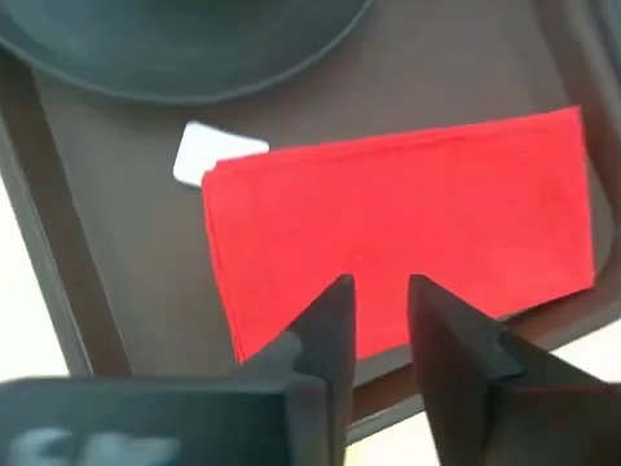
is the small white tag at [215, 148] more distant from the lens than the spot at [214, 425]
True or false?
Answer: true
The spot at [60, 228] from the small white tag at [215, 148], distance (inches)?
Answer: 3.6 inches
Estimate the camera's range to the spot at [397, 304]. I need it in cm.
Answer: 23.4 centimeters
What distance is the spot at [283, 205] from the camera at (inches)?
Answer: 9.1 inches
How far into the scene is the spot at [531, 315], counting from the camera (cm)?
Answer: 25.0 centimeters
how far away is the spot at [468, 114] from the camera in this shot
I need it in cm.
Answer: 26.7 centimeters
